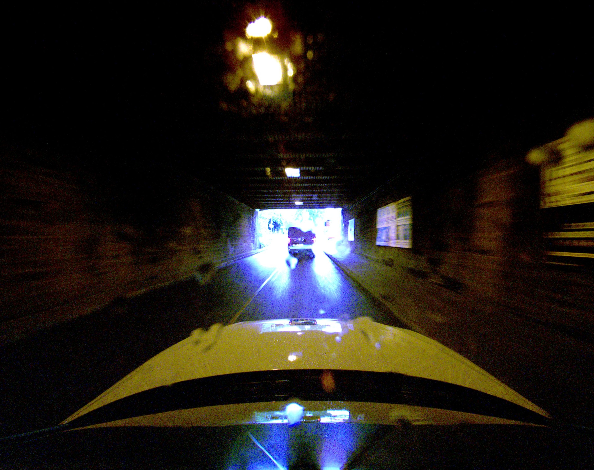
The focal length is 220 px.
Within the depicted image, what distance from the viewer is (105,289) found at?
5.54 meters

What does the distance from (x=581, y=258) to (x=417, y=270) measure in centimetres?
431

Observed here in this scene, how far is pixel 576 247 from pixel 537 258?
1.90ft

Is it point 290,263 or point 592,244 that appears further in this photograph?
point 290,263

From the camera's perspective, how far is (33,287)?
407cm

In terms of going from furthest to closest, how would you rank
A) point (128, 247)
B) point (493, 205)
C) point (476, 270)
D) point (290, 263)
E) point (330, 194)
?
1. point (330, 194)
2. point (290, 263)
3. point (128, 247)
4. point (476, 270)
5. point (493, 205)

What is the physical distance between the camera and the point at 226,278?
8135 mm

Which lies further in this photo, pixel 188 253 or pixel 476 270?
pixel 188 253

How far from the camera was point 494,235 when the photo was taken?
4.22m

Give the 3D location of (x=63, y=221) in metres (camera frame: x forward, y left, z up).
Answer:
(4.63, 4.94, 0.25)

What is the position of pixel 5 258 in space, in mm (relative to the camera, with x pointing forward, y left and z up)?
(3747, 4982, -405)

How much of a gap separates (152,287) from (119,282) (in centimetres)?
79

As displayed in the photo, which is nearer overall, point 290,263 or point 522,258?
point 522,258

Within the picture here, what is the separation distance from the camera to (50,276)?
4342 millimetres

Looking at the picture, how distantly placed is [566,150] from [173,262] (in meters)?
10.2

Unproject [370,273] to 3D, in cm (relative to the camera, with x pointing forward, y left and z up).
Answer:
(801, -252, -141)

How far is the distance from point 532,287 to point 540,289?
108 mm

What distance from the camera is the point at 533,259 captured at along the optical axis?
3.51 meters

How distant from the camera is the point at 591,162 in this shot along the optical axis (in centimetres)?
278

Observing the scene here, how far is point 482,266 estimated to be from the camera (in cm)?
451

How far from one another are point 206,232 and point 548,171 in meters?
11.7

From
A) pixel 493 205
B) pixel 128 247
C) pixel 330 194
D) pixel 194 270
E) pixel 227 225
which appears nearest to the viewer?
pixel 493 205

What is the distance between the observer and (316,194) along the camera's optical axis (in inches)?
612
